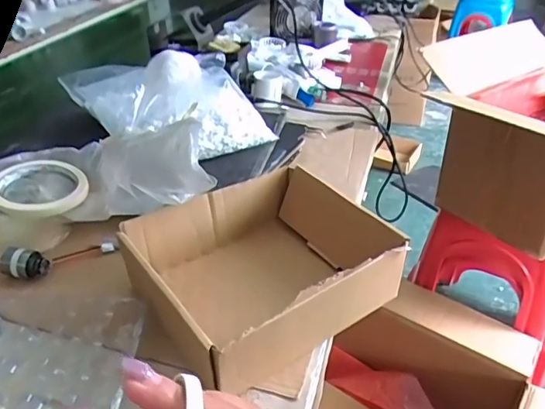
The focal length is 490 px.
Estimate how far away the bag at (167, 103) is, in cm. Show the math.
Endpoints: (59, 78), (277, 137)
True size ≈ 28.8 cm
Apparent size = √((277 − 59)² + (137 − 78)²) = 226 px
Depth = focal length × true size ÷ apparent size = 490 × 28.8 ÷ 226 = 62.4 cm
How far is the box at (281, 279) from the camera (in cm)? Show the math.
Endpoints: (189, 368), (404, 234)
True size ≈ 24.1 cm
Apparent size = √((404 − 189)² + (368 − 234)²) = 253 px
Depth = focal length × true size ÷ apparent size = 490 × 24.1 ÷ 253 = 46.7 cm
